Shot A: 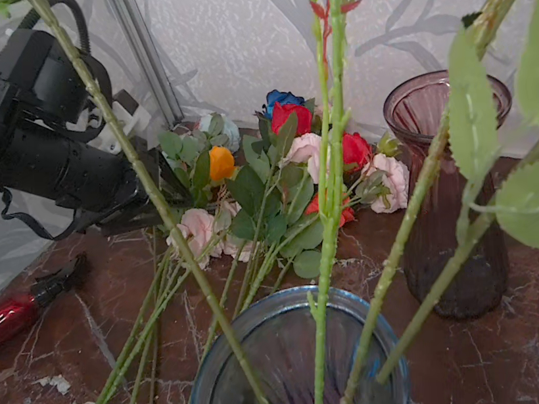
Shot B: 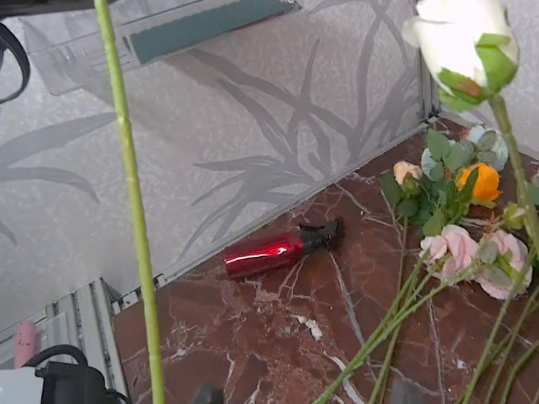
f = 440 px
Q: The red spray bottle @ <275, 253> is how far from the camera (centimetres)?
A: 68.2 cm
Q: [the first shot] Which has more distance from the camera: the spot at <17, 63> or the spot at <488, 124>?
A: The spot at <17, 63>
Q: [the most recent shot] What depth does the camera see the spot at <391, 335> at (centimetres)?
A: 57.0 cm
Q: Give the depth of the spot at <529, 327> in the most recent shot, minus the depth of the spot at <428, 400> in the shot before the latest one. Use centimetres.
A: 12.1 cm
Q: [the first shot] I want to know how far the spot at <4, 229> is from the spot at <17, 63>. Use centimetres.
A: 48.4 cm
